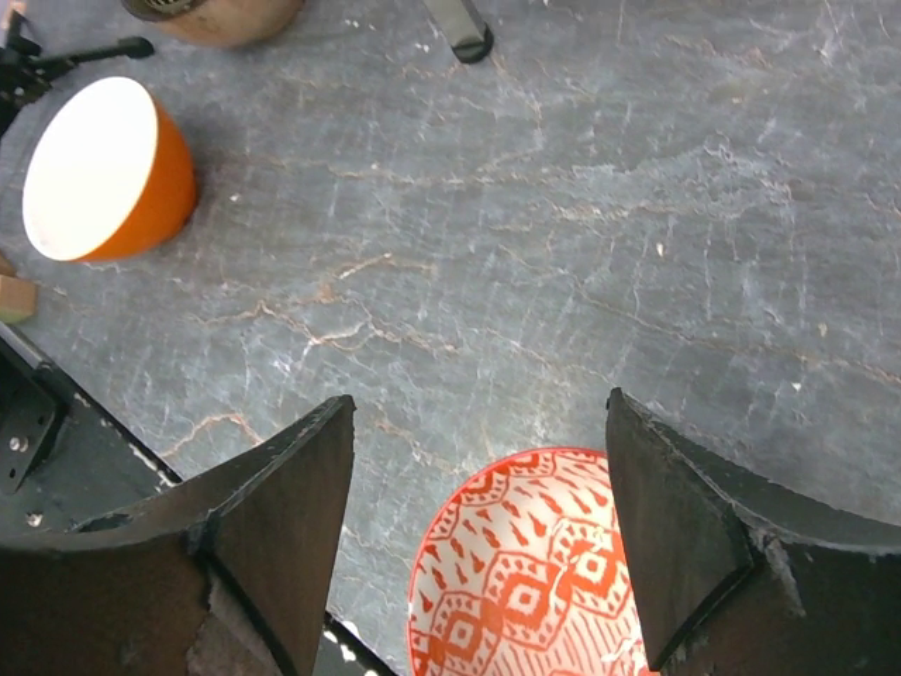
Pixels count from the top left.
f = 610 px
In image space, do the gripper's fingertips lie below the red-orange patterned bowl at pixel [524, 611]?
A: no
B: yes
A
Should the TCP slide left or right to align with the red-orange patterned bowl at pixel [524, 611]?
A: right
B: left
A
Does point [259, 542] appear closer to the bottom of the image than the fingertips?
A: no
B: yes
B
